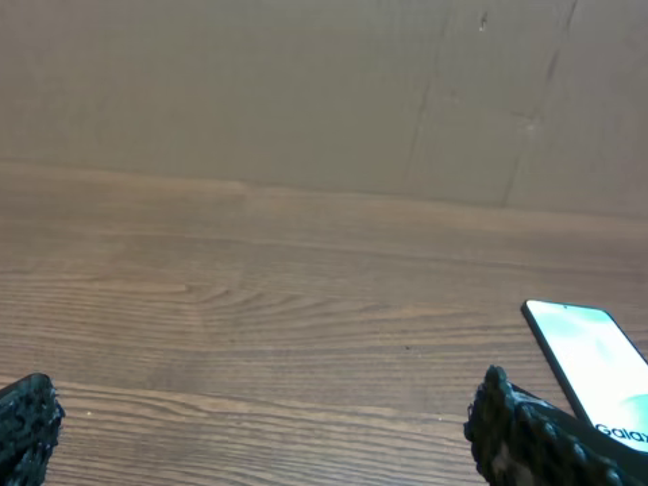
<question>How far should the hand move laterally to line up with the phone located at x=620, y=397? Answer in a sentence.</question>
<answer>It comes to 254 millimeters to the right.</answer>
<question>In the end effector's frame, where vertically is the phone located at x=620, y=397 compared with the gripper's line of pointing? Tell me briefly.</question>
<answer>168 millimeters down in the wrist view.</answer>
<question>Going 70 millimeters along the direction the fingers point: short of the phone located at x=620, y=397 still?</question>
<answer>yes</answer>
